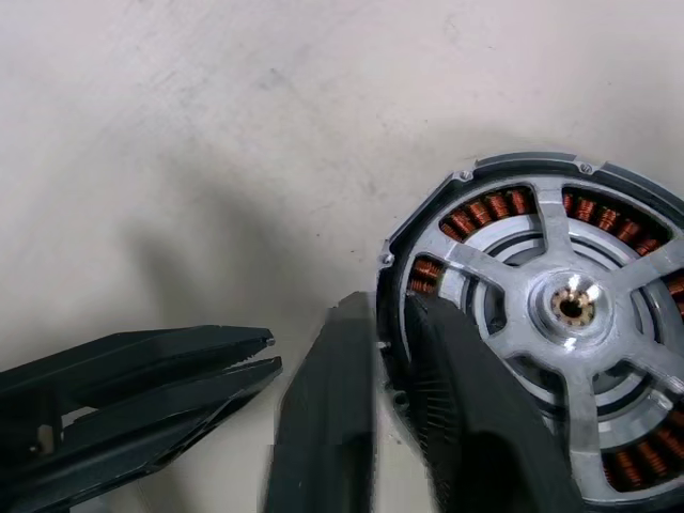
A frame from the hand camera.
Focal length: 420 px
- Tell me the distance from the viewpoint to pixel (x=188, y=279). Measure in centimetres. Answer in JSON.
- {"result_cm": 15.9}
- How far off is pixel (x=123, y=103) from whoever took this picture in centimetres? Answer in JSON.
- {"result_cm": 18.6}
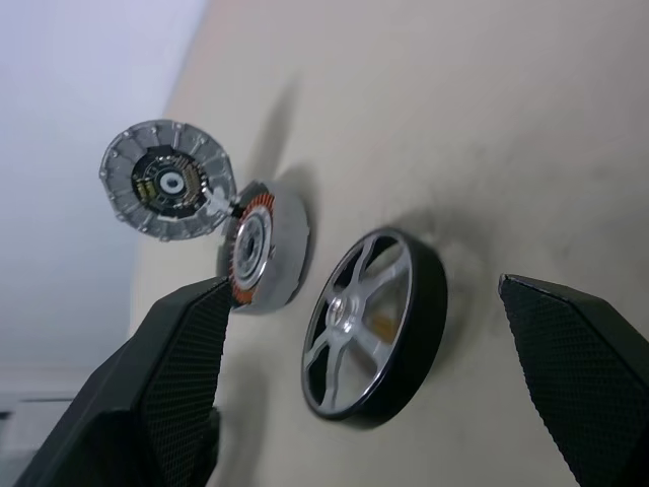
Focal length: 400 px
- Tell me the distance from the viewpoint to pixel (x=206, y=344). Measure in centimetres. Answer in JSON.
- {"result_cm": 8.2}
- How far off is pixel (x=276, y=244) from whoever took this picture in centimetres? Answer in JSON.
- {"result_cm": 24.8}
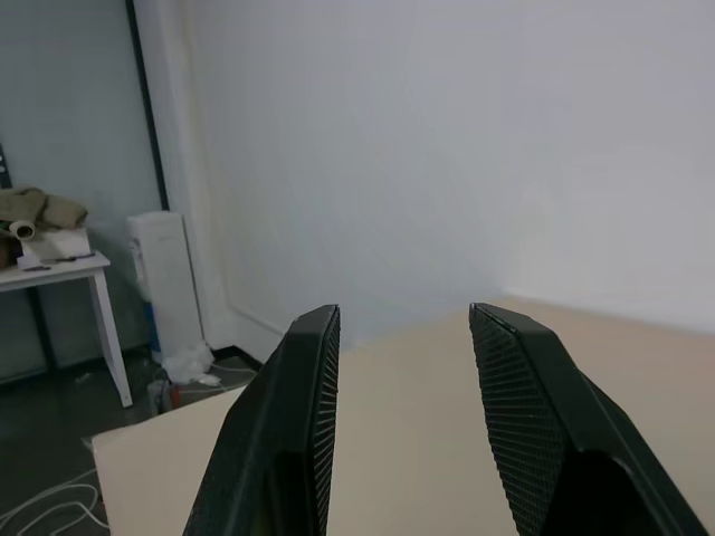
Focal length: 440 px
- Tell me the distance from the viewpoint to pixel (x=267, y=422). Measure in centimetres. Answer in JSON.
- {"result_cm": 6.1}
- How far off is pixel (x=609, y=431) from whoever took this picture in centimetres? Answer in JSON.
- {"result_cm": 6.0}
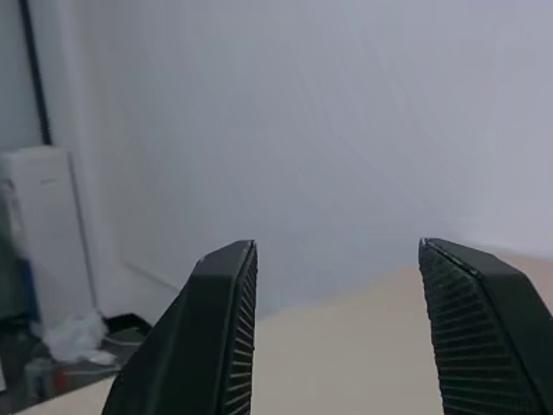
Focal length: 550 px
- Tell me the distance from the viewpoint to pixel (x=238, y=324). Measure in centimetres. Answer in JSON.
- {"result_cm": 7.2}
- How far off is pixel (x=529, y=289) from whoever took this picture in centimetres? Answer in JSON.
- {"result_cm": 7.4}
